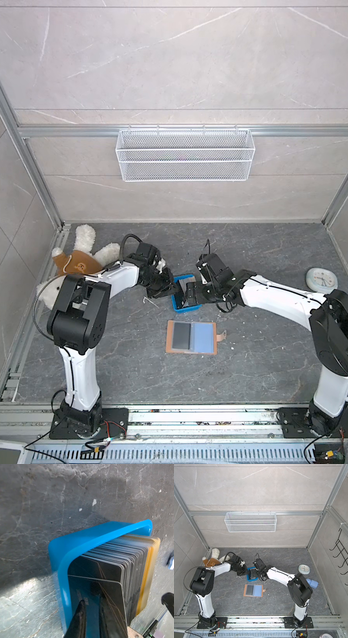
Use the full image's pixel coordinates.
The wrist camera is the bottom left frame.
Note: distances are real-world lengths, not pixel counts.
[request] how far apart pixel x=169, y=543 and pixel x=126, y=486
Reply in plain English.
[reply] The vector from pixel x=169, y=543 to pixel x=126, y=486 has a length of 10.0 inches.
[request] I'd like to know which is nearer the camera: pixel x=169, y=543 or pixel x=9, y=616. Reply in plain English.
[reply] Between pixel x=169, y=543 and pixel x=9, y=616, the one closer to the camera is pixel x=9, y=616.
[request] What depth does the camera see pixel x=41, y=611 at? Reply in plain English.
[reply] The distance between the lens and pixel x=41, y=611 is 4.6 inches.
